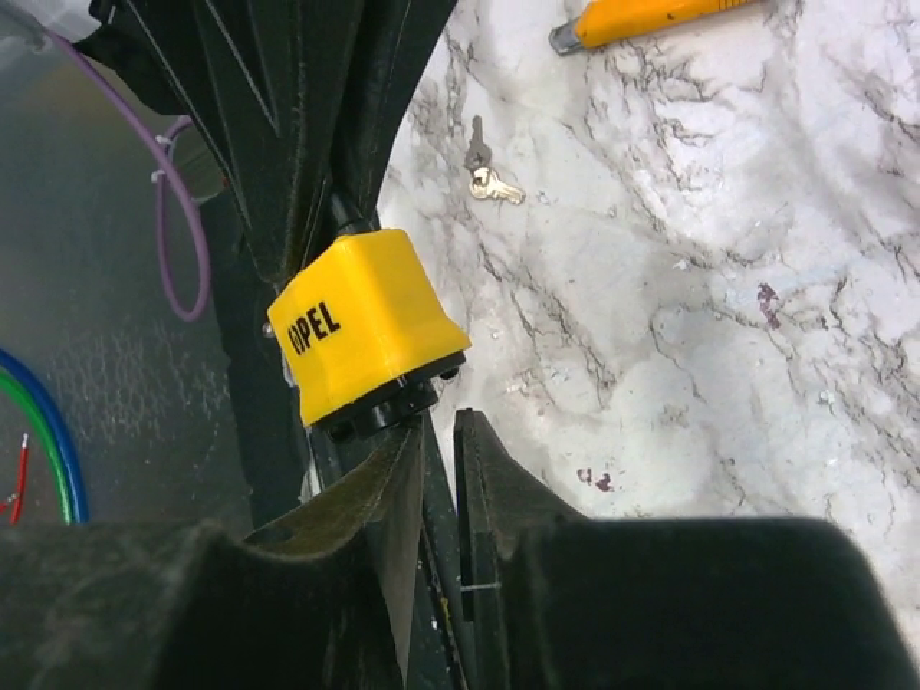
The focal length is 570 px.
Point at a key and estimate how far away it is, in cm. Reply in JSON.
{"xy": [486, 186], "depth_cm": 37.6}
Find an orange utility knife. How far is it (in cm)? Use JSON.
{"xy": [608, 25], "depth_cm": 34.3}
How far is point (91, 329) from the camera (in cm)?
50.5
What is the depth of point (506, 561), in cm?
4.1
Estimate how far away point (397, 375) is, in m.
0.116
